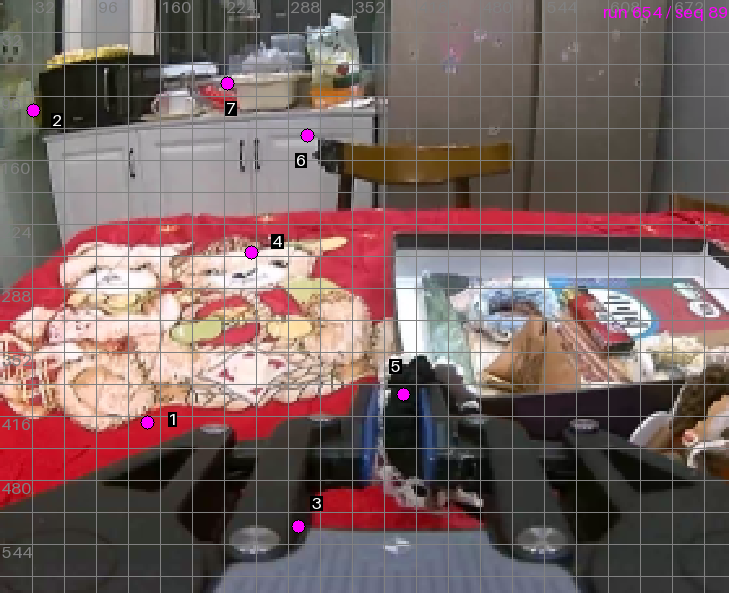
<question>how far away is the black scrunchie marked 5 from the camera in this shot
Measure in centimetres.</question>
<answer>14.3cm, roughly.</answer>
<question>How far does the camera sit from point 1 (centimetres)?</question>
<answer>It's about 24.7cm away.</answer>
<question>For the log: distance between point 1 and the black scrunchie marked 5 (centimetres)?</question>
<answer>It comes to 17.4cm.</answer>
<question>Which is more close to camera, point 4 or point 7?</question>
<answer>Point 4, by the look of it.</answer>
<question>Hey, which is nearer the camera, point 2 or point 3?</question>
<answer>The closer one is point 3.</answer>
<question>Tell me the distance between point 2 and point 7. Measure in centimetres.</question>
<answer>About 91.0cm apart.</answer>
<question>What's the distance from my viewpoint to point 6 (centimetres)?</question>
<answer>168.4cm, roughly.</answer>
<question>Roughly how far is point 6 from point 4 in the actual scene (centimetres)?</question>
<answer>It comes to 132.8cm.</answer>
